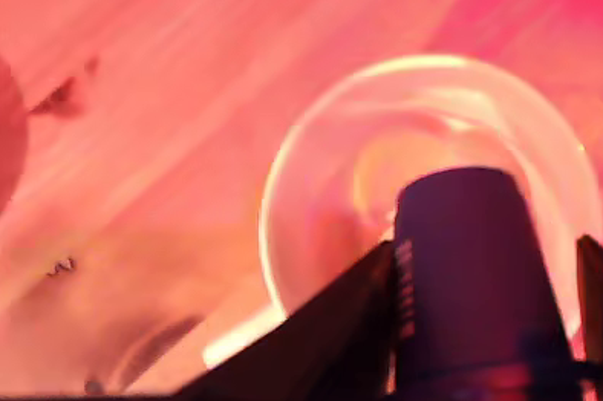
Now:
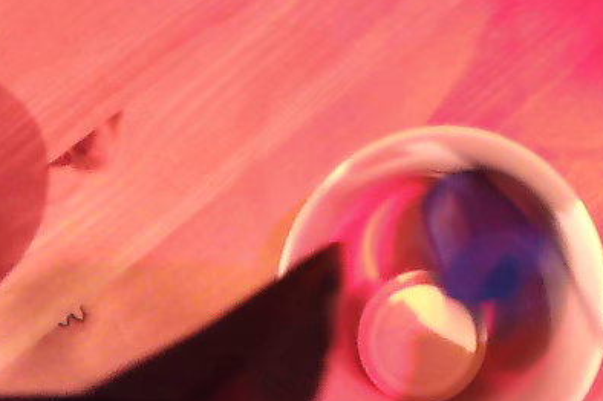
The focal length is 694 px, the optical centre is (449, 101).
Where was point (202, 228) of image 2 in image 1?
[188, 174]
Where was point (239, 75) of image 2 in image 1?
[219, 16]
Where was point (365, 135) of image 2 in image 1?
[351, 75]
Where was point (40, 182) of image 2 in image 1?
[20, 131]
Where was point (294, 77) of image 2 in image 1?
[276, 16]
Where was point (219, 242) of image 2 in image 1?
[206, 187]
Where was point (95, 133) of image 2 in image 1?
[73, 80]
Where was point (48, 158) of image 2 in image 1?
[26, 106]
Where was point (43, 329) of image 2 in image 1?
[32, 279]
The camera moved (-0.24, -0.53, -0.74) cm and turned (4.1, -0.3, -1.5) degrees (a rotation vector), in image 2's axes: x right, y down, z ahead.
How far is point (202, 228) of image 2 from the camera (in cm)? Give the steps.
In image 1: (188, 174)
Lens distortion: small
With the camera's turn undone = (188, 174) rotated by (-4.1, 0.3, 1.5) degrees = (187, 218)
Shift in x = 187 - 202 = -15 px
Pixels from centre = 187 - 449 = -262 px
Depth = (focal length * move right - pixels from centre * move ahead) / shift = (694 * (-0.24) - (-262) * (-0.74)) / (-15) = (-166.56 - 193.88) / (-15) = -360.44 / (-15) = 24.0 cm
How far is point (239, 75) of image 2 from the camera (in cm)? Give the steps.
In image 1: (219, 16)
Lens distortion: small
With the camera's turn undone = (219, 16) rotated by (-4.1, 0.3, 1.5) degrees = (226, 60)
Shift in y = 60 - 75 = -15 px
Pixels from centre = 60 - 101 = -41 px
Depth = (focal length * move down - pixels from centre * move ahead) / shift = (694 * (-0.53) - (-41) * (-0.74)) / (-15) = (-367.82 - 30.34) / (-15) = -398.16 / (-15) = 26.5 cm
